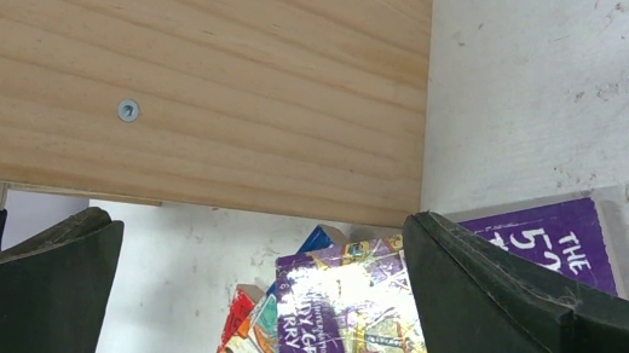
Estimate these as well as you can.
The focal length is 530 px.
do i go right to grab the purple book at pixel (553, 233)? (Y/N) Y
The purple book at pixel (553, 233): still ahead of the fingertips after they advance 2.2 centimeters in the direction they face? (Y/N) Y
